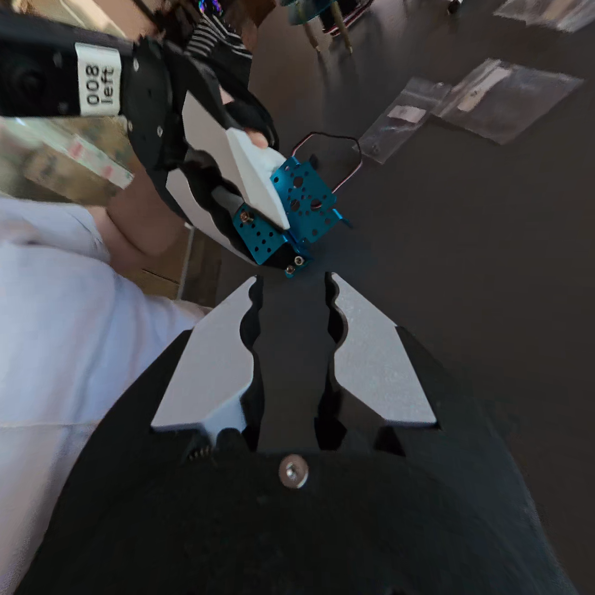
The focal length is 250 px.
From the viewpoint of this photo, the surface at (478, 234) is 0.130 m away.
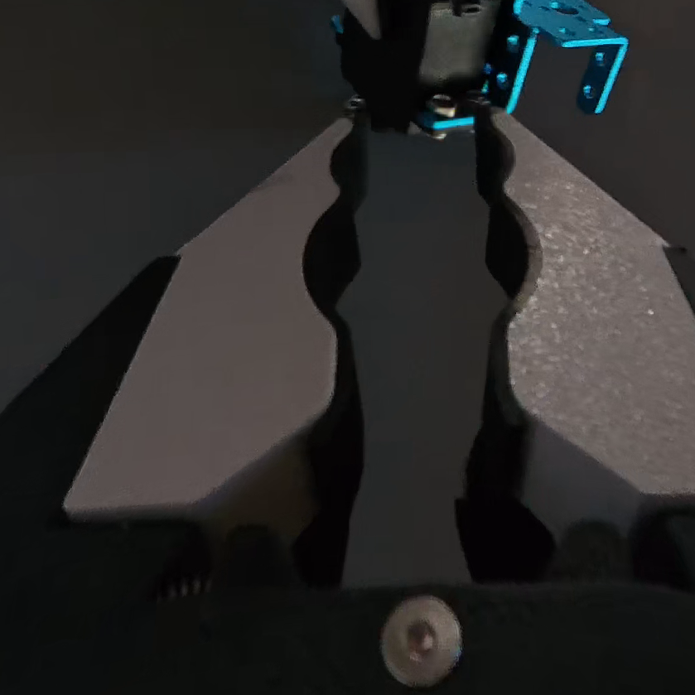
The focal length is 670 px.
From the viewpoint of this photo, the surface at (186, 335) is 0.087 m away.
